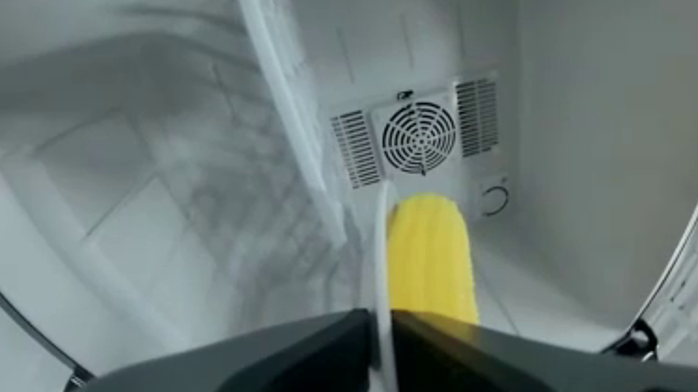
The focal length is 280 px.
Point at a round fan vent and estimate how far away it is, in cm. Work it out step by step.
Pixel: (420, 131)
Edges: (392, 164), (446, 110)
Span in the image = √((446 - 392)² + (164 - 110)²) = 76 px
Real span ≈ 8.1 cm
Distance = focal length × real span / span in the image = 280 × 8.1 / 76 = 29.8 cm
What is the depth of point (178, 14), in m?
0.16
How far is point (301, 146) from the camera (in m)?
0.10
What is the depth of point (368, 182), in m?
0.31
